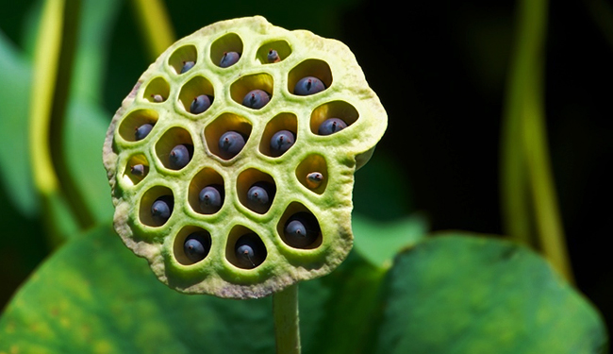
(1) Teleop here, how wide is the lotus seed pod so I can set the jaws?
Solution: approximately 0.100 m
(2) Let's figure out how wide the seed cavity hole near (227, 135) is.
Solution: approximately 0.017 m
